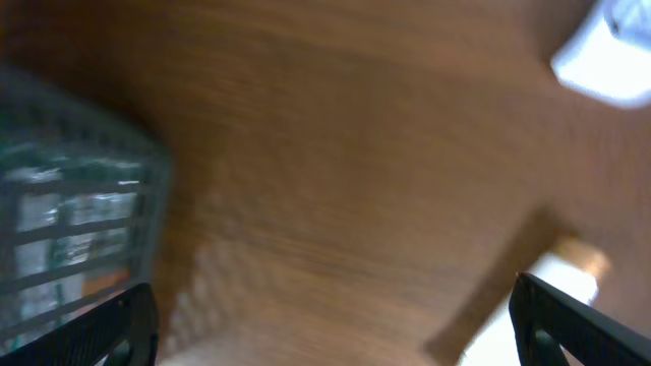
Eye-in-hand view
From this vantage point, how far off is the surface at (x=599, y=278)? 36.1 cm
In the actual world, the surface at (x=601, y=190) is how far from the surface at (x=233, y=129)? 44.1 cm
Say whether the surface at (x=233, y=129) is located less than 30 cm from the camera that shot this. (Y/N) N
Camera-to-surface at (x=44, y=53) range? 47.6 cm
